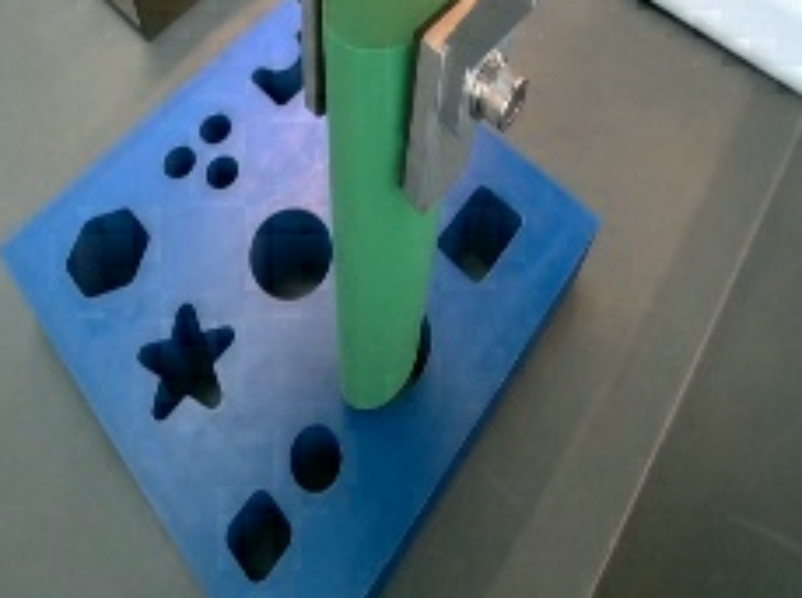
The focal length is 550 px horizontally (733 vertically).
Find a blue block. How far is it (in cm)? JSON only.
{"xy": [288, 529], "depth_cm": 23.6}
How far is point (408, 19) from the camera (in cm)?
12.4
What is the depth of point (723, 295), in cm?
32.6
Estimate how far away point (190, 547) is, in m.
0.224
